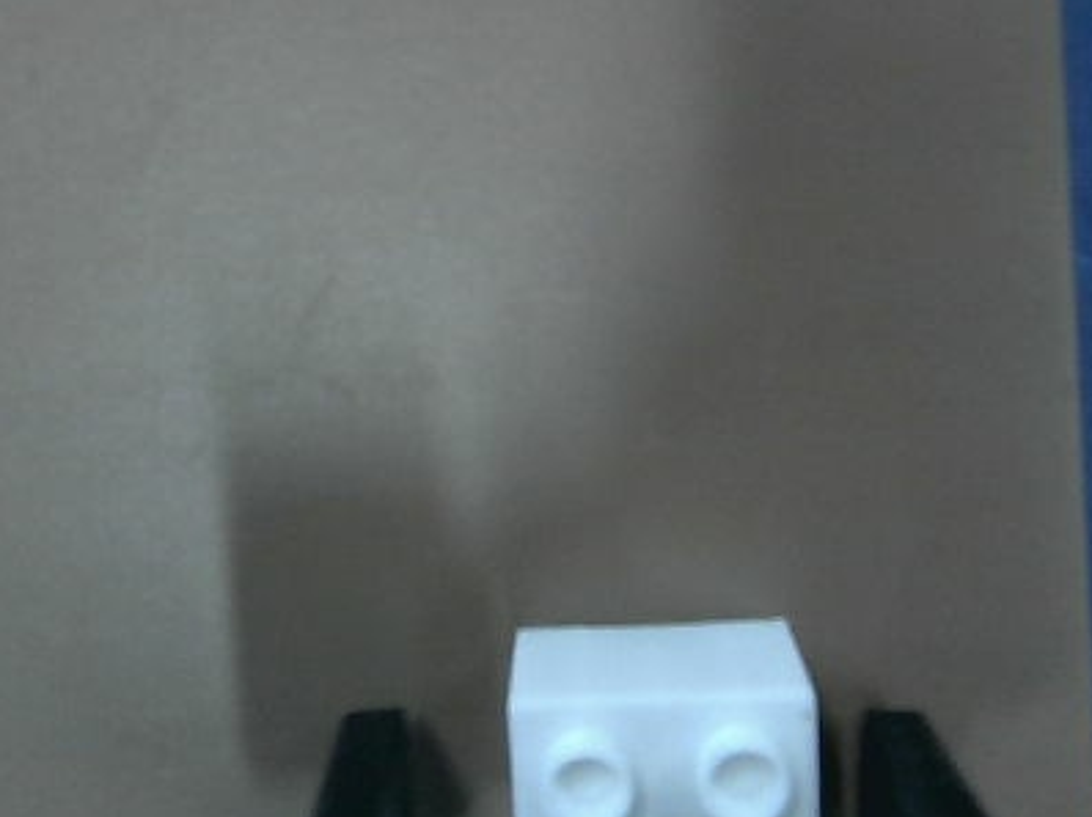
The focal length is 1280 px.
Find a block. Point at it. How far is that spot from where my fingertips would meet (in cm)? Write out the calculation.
Where the fingertips would meet: at (645, 765), depth ≈ 16.0 cm
Block: at (664, 741), depth ≈ 14.0 cm
Ahead = object depth − fingertip depth = 14.0 − 16.0 = -2.0 cm
Right of the fingertips ≈ 0.1 cm
Down from the fingertips ≈ -1.0 cm
Distance = √(ahead² + right² + down²) = √((-2.0)² + 0.1² + (-1.0)²) = 2.2 cm
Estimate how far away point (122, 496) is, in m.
0.159
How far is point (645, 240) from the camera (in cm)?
15.2
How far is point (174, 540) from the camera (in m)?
0.160
